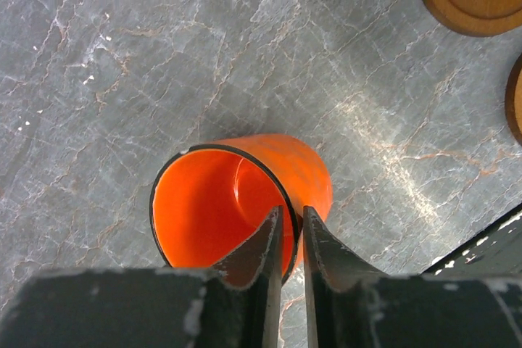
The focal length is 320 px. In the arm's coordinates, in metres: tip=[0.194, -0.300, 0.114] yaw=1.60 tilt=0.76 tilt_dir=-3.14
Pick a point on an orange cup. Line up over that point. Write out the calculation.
Orange cup: pixel (203, 204)
Spot straight below the gripper: (290, 183)
Error right in the picture ≈ -0.055 m
Error up in the picture ≈ -0.005 m
Picture right, in the arm's axes = (cos(yaw), sin(yaw)) = (cos(1.60), sin(1.60)) = (-0.029, 1.000)
Picture up, in the arm's axes = (-sin(yaw), cos(yaw)) = (-1.000, -0.029)
Move = error right × picture right + error up × picture up = -0.055 × (-0.029, 1.000) + (-0.005) × (-1.000, -0.029) = (0.007, -0.055) m
Goal = tip + move = (0.194, -0.300) + (0.007, -0.055) = (0.201, -0.355) m
Length of the move = √(0.007² + (-0.055)²) = 0.055 m
Lined up before the move (within 0.02 m)? 0.055 ≥ 0.02, so no
